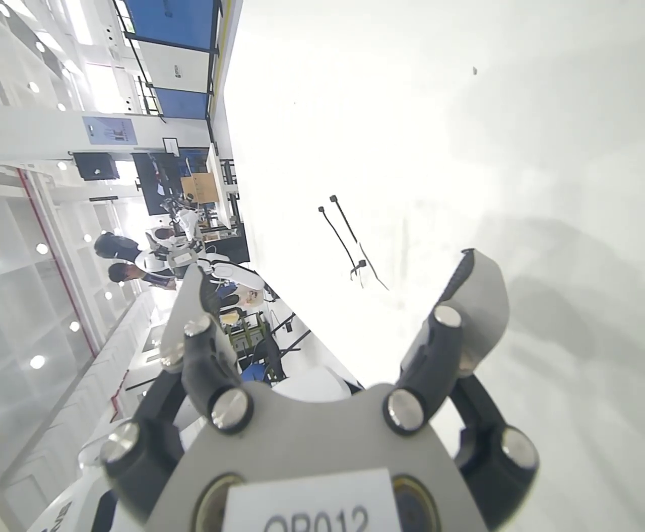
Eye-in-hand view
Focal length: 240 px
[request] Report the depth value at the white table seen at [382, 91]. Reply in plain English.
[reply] The camera is separated from the white table seen at [382, 91] by 16.9 centimeters.
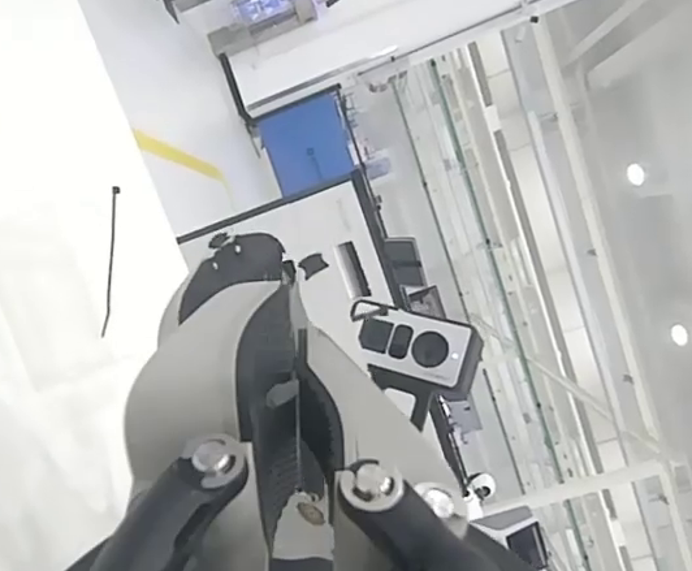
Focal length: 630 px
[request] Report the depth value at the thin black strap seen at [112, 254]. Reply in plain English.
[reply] The camera is separated from the thin black strap seen at [112, 254] by 44.2 centimeters.
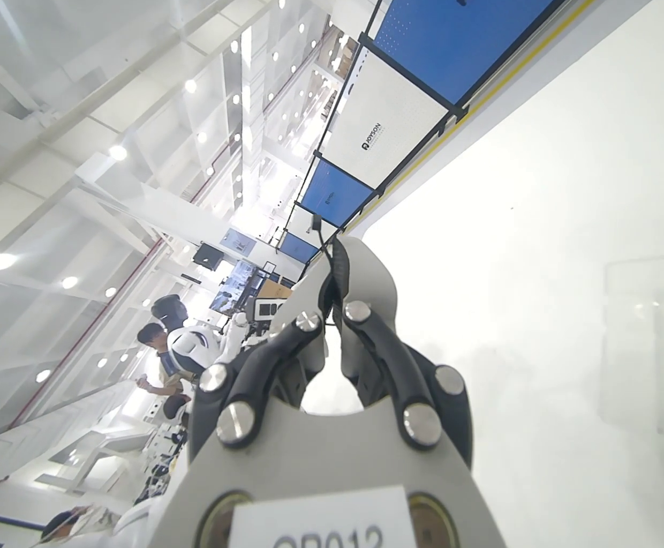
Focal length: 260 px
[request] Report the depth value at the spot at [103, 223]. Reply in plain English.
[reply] The camera is separated from the spot at [103, 223] by 564.1 centimeters.
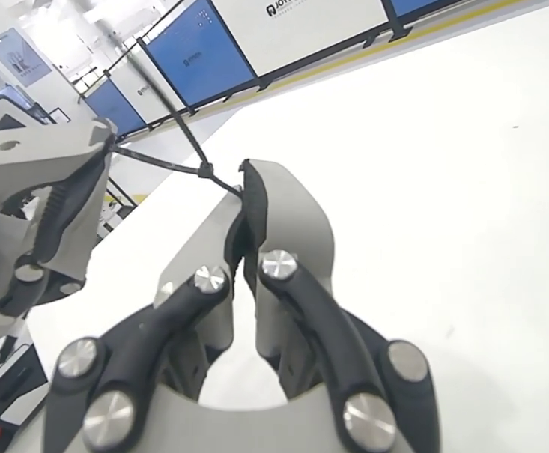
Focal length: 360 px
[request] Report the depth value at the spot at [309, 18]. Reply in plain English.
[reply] The camera is separated from the spot at [309, 18] by 234.4 centimeters.
